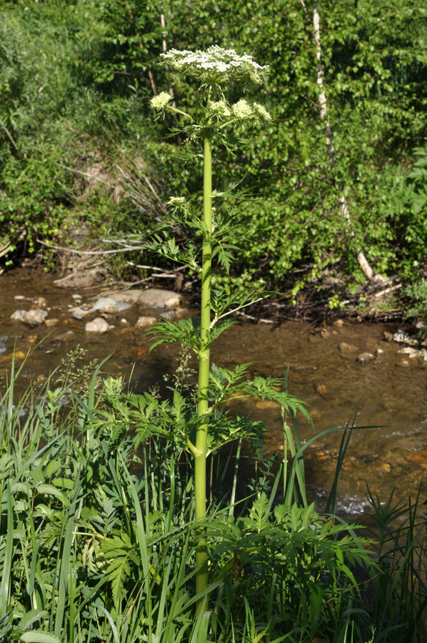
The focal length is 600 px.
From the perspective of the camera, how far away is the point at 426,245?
6477 millimetres

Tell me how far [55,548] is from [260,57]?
609 centimetres

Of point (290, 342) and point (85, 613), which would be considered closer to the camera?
point (85, 613)

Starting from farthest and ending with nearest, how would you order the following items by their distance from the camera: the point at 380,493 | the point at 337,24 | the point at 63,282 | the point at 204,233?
1. the point at 63,282
2. the point at 337,24
3. the point at 380,493
4. the point at 204,233

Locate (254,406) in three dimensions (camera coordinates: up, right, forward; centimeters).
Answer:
(-78, 37, 546)

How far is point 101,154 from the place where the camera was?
932cm

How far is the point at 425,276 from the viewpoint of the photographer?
22.7 ft

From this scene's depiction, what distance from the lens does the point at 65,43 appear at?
12367 millimetres

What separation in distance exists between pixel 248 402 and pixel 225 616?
3.60 meters

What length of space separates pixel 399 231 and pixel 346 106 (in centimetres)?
170

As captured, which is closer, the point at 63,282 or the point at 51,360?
the point at 51,360

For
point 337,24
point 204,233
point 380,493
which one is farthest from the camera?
point 337,24

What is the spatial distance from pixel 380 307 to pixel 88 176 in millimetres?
4629

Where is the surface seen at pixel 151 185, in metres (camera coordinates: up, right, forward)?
(1.84, -0.85, 8.13)

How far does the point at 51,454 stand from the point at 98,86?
9440mm

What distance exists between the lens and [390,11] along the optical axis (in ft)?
21.7

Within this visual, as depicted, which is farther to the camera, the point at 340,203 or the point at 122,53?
the point at 122,53

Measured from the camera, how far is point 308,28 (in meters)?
6.25

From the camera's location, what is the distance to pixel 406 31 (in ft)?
27.2

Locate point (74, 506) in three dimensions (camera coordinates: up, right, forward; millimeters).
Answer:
(-641, -480, 2076)

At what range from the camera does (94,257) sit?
367 inches

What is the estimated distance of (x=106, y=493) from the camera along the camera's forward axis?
89.8 inches

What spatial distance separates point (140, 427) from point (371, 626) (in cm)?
99
